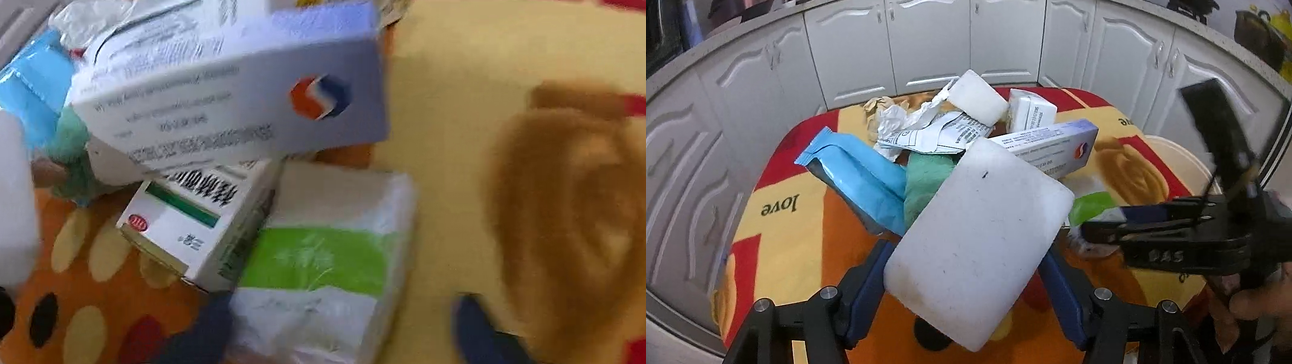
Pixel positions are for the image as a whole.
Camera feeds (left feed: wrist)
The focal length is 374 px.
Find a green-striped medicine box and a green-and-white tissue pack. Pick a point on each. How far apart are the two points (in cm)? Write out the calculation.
Green-striped medicine box: at (195, 221), depth: about 12.4 cm
Green-and-white tissue pack: at (328, 288), depth: about 10.8 cm
Difference in the image plane: about 5.1 cm
Depth difference = 12.4 - 10.8 = 1.6 cm
Distance = sqrt(difference in the image plane^2 + depth difference^2) = sqrt(5.1^2 + 1.6^2) = 5.3 cm
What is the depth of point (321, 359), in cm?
10.0
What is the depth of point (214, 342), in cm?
8.8
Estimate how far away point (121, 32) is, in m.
0.148
